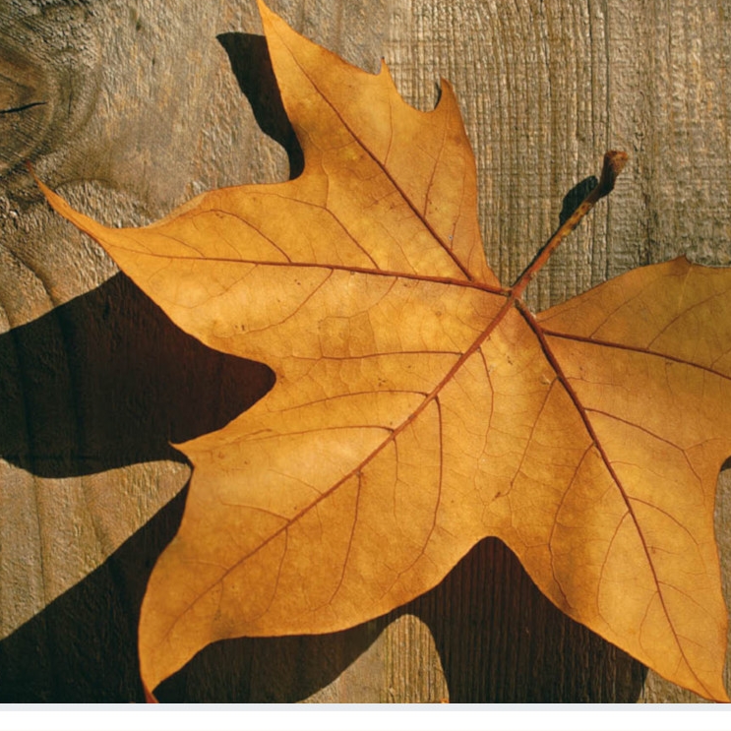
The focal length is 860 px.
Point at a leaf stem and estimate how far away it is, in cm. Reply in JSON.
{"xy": [575, 218], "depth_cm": 16.5}
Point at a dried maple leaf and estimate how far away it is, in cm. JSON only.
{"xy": [446, 396], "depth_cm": 14.8}
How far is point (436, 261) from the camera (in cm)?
15.5
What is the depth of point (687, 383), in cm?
15.6
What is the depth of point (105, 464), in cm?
16.7
